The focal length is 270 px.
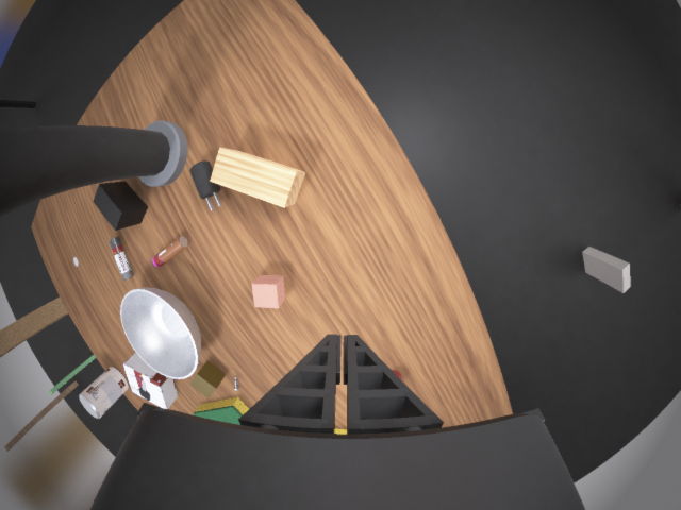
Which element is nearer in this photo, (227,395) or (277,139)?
(277,139)

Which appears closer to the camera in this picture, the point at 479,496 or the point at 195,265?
the point at 479,496

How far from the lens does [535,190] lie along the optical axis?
95.1 cm

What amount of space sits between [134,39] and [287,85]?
1.610m

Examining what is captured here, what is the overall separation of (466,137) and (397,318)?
91.4 cm

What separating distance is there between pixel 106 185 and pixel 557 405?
240.0cm

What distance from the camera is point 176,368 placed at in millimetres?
349

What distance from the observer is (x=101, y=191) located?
0.863 ft

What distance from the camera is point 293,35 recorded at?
24.9 cm

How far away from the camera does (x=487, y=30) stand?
2.531 feet

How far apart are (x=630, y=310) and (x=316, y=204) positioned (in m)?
2.149

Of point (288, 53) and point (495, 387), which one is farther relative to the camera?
point (495, 387)

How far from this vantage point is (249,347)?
0.368 meters

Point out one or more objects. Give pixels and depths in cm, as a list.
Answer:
- cube (268, 291): 30.5 cm
- plug (203, 183): 28.1 cm
- battery (170, 251): 31.7 cm
- box (119, 204): 27.4 cm
- bowl (162, 332): 37.2 cm
- block (258, 176): 25.8 cm

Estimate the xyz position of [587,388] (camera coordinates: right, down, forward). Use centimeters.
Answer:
(181.0, 97.7, 122.2)

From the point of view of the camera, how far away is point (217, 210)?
1.036ft

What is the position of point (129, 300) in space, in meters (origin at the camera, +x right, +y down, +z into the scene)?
(-0.315, 0.067, 0.316)

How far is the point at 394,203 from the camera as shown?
297mm
